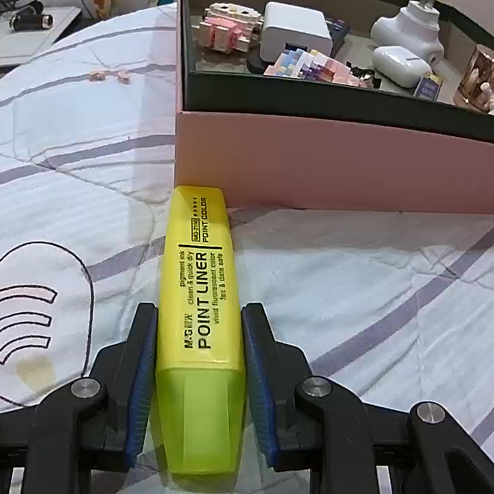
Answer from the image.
Q1. Tell me how far into the scene the yellow highlighter at <199, 339> sits, measured from the camera.
A1. Maybe 10.5 cm.

Q2. Does the yellow highlighter at <199, 339> stretch wider than 1 cm?
A2. Yep.

Q3. From the camera, how far is the copper cup at <489, 67>?
A3. Around 20.2 cm.

